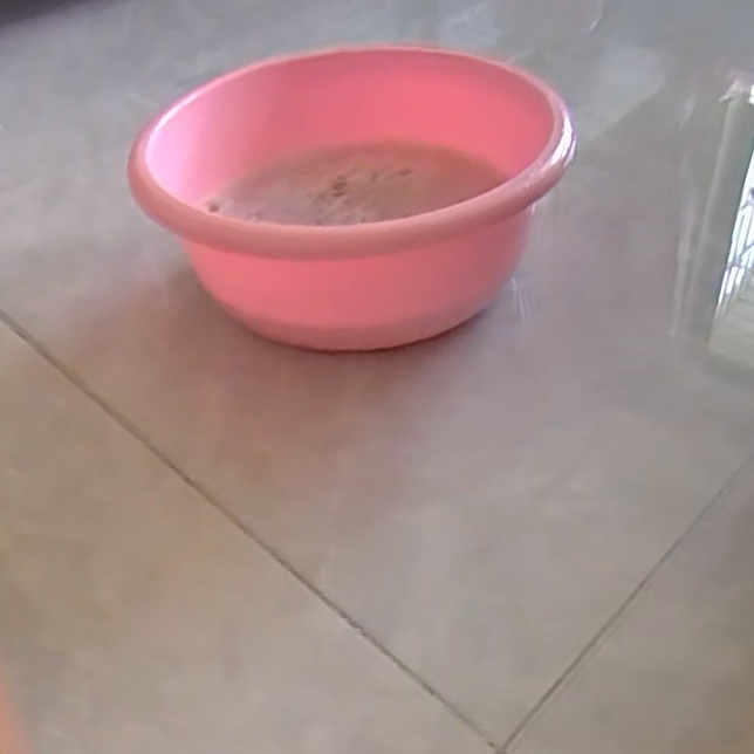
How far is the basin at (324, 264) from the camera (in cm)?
67.0
